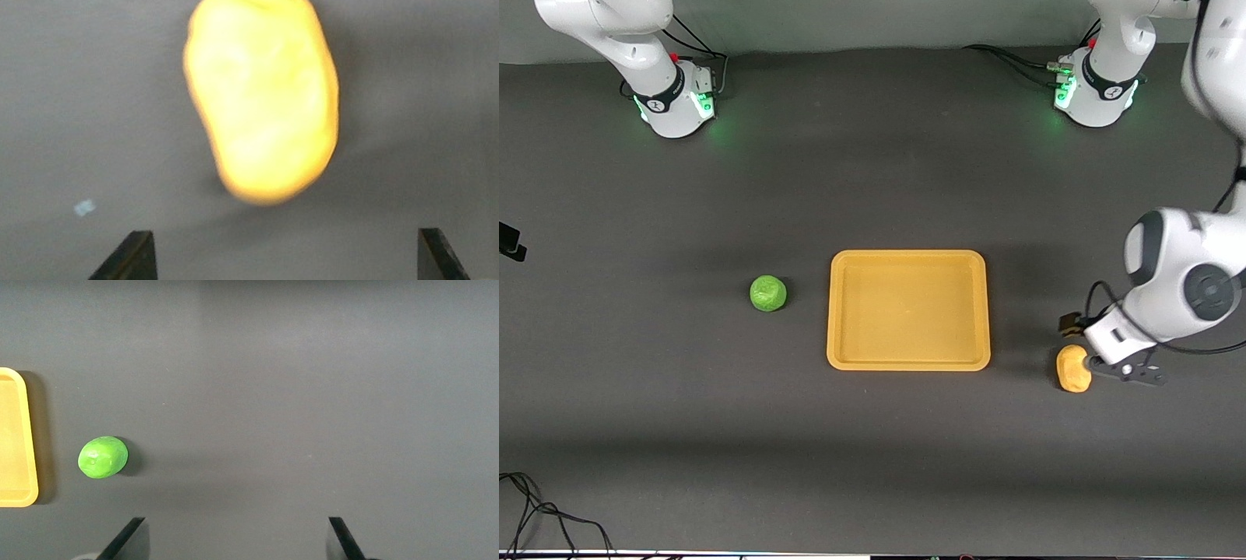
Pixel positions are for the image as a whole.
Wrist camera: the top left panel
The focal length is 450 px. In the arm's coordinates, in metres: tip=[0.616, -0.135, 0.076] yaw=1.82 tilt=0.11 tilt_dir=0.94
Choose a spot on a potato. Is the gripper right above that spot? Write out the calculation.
Potato: at (264, 93)
Where the gripper would land: (287, 189)
Offset right in the picture ≈ -0.007 m
Offset up in the picture ≈ 0.057 m
Picture right, in the arm's axes = (cos(yaw), sin(yaw)) = (cos(1.82), sin(1.82)) = (-0.247, 0.969)
Picture up, in the arm's axes = (-sin(yaw), cos(yaw)) = (-0.969, -0.247)
Move = offset right × picture right + offset up × picture up = -0.007 × (-0.247, 0.969) + 0.057 × (-0.969, -0.247) = (-0.054, -0.021) m
Target = tip + move = (0.616, -0.135) + (-0.054, -0.021) = (0.562, -0.156) m
Distance to move = √((-0.054)² + (-0.021)²) = 0.058 m
Lined up (within 0.02 m)? 0.058 ≥ 0.02, so no
